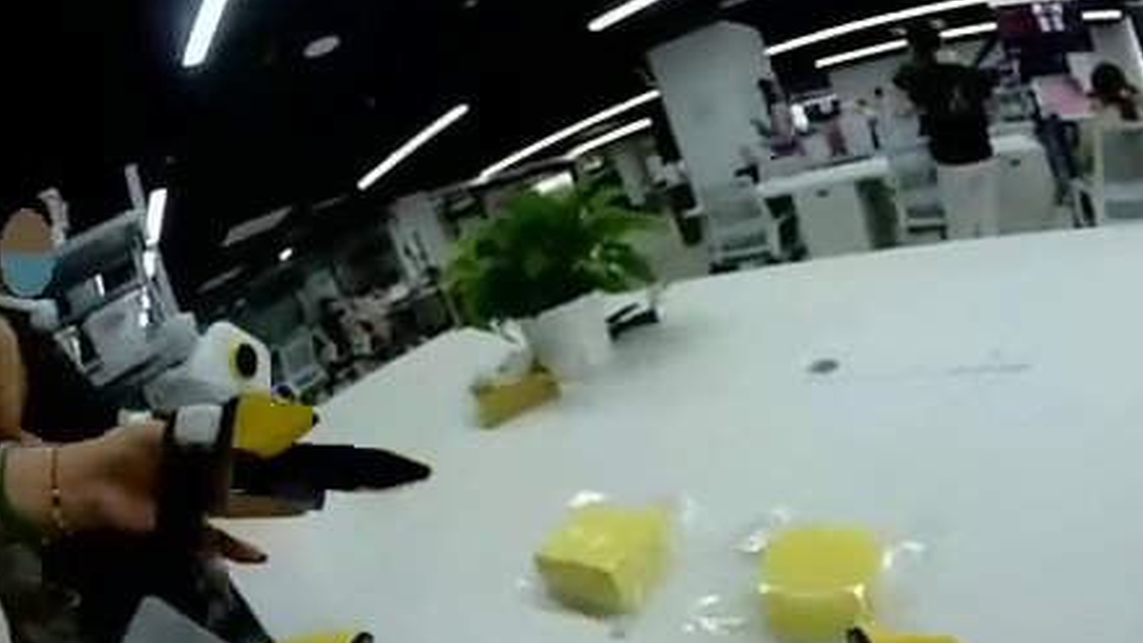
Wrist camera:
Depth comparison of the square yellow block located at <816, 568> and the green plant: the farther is the green plant.
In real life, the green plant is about 36.0 cm long.
